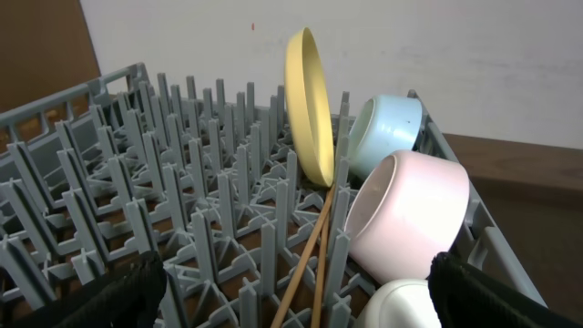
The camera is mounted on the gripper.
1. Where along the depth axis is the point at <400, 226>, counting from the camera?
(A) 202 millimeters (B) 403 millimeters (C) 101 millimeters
A
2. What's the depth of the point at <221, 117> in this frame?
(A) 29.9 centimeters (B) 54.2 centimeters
B
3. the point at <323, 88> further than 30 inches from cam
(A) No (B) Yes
A
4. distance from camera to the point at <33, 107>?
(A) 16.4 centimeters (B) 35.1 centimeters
B
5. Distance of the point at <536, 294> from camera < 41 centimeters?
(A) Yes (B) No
A
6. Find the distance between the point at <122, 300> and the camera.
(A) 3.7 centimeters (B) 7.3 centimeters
B
